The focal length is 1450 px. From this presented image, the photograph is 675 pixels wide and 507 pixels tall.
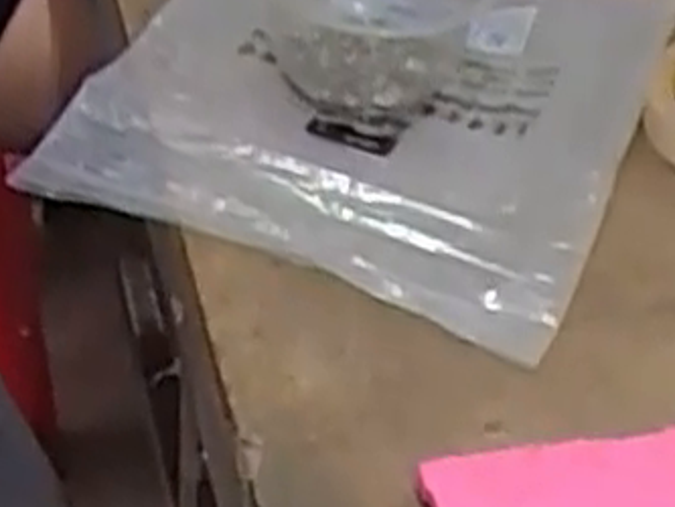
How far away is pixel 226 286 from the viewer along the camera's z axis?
1.934 ft

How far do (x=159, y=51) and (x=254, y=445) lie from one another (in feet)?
0.794

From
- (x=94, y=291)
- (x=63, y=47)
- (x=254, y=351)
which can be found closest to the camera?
(x=254, y=351)

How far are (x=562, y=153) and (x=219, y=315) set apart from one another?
7.26 inches

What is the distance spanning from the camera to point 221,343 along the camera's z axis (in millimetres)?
568

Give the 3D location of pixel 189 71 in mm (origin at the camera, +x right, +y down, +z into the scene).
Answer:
(-68, -83, 678)

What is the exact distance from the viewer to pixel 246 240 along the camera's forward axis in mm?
611

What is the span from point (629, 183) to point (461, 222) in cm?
8.1

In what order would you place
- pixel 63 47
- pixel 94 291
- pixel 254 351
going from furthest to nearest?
pixel 94 291 > pixel 63 47 > pixel 254 351

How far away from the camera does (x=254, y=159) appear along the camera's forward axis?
633 millimetres

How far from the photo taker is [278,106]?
67.4 centimetres

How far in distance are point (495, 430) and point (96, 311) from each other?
93.6 centimetres

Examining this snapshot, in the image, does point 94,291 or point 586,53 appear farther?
point 94,291

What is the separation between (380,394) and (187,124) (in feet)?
0.549

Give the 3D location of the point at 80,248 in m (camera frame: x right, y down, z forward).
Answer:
(-0.253, -0.005, 1.441)

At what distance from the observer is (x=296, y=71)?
68.6 cm

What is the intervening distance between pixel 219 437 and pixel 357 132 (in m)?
0.175

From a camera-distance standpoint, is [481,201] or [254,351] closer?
[254,351]

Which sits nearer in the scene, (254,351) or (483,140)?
(254,351)

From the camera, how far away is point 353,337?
57.2cm

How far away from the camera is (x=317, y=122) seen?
66.7 centimetres

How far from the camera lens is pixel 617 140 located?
64.5 cm

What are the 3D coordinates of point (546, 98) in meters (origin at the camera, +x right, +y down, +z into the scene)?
(0.098, -0.072, 0.680)
